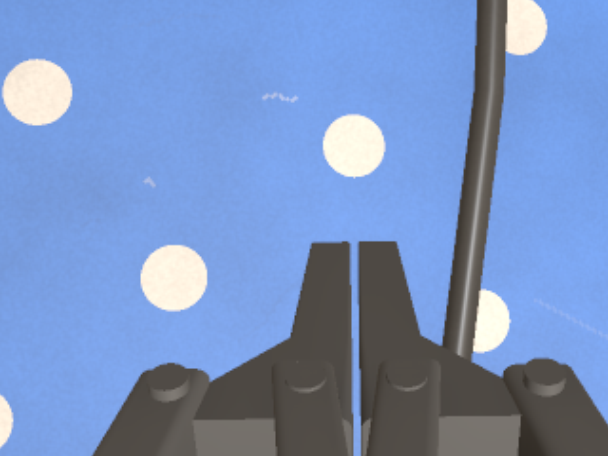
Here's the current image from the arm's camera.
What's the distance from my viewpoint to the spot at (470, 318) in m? About 0.177 m
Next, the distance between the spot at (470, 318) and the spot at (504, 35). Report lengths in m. About 0.053 m
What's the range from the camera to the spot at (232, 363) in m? About 0.176 m
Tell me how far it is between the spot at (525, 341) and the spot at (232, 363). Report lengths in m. About 0.055 m
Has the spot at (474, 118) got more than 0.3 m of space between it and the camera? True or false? False
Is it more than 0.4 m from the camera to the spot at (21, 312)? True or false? False
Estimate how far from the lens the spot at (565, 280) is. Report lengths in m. About 0.186 m
